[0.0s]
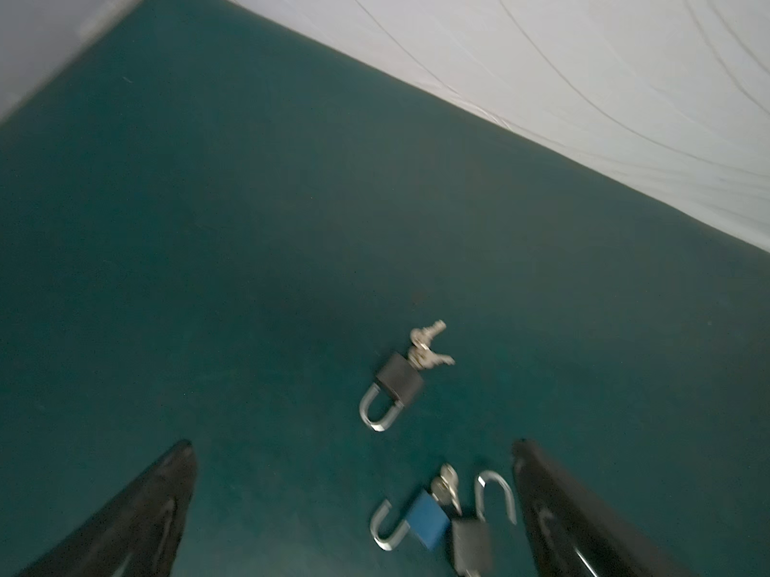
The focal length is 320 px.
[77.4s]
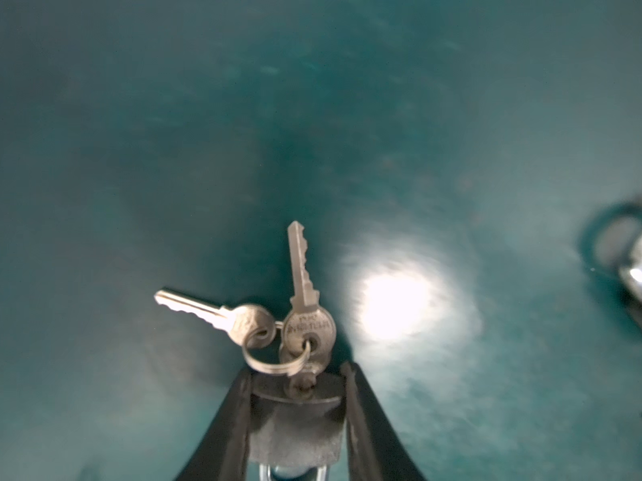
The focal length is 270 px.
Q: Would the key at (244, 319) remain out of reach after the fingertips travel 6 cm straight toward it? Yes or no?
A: No.
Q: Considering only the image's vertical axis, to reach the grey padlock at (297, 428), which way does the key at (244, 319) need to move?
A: down
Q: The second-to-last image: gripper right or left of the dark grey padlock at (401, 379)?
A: left
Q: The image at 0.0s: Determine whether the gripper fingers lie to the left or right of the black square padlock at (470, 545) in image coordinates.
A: left
